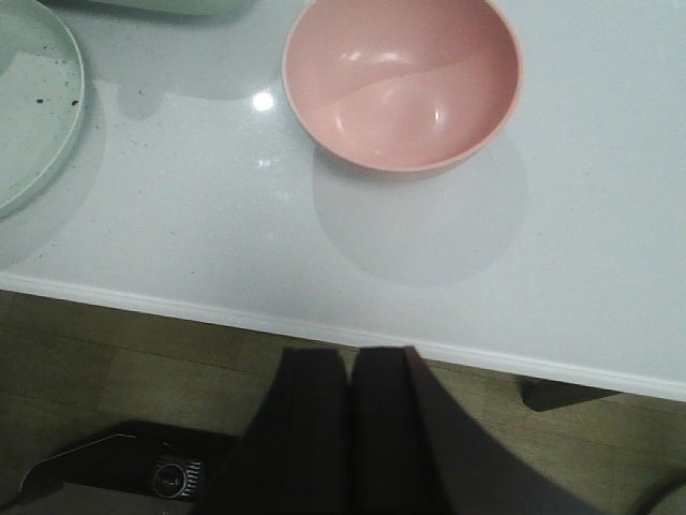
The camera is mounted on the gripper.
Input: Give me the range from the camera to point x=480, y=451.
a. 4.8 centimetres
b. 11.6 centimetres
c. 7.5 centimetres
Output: c.
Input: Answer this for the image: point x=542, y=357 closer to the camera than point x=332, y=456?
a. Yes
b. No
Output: b.
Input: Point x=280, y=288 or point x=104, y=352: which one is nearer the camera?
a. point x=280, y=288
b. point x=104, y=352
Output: a.
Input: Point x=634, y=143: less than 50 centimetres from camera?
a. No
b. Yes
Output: b.
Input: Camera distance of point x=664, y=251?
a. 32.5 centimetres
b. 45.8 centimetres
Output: a.
